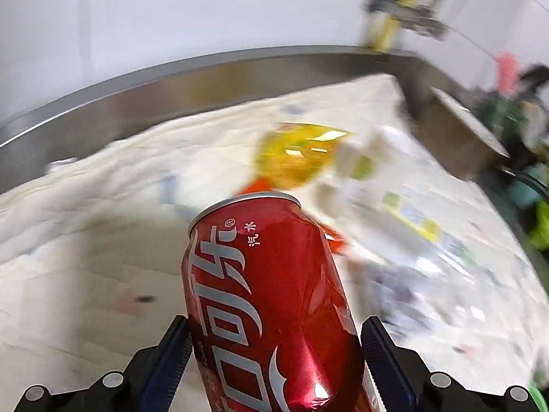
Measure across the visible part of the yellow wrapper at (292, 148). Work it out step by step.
Physical size ≈ 7.1 cm
Endpoints: (290, 123), (296, 189)
Size in the image = √((296 − 290)² + (189 − 123)²) = 66 px
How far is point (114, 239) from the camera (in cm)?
22.8
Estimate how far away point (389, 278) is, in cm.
24.2
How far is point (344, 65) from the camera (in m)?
0.361
